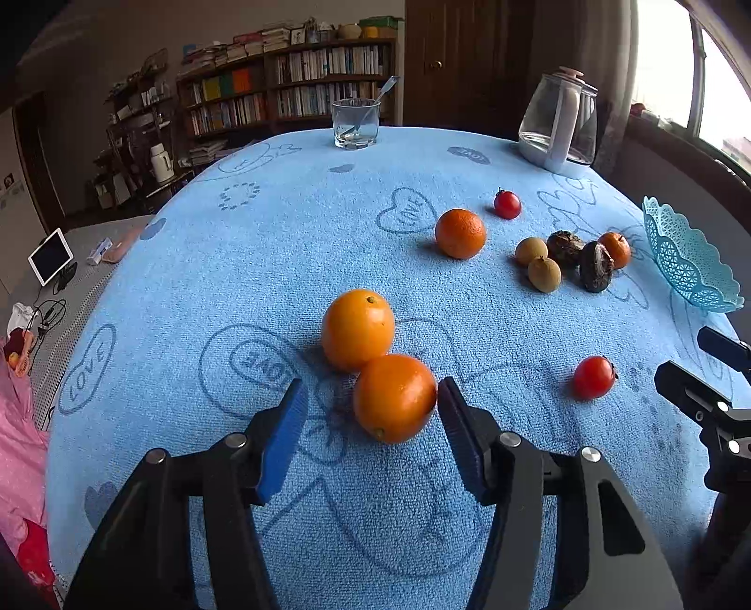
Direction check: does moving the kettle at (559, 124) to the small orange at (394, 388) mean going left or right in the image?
left
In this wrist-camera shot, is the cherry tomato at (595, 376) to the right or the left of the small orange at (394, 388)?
right
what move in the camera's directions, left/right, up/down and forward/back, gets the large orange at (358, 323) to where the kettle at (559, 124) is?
right by 28.3 centimeters, up by 28.1 centimeters, forward by 16.8 centimeters
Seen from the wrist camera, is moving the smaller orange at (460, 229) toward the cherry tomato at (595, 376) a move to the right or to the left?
right
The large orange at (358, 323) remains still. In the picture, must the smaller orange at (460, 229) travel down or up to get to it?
down
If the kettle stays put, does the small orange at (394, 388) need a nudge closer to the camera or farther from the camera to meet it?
farther
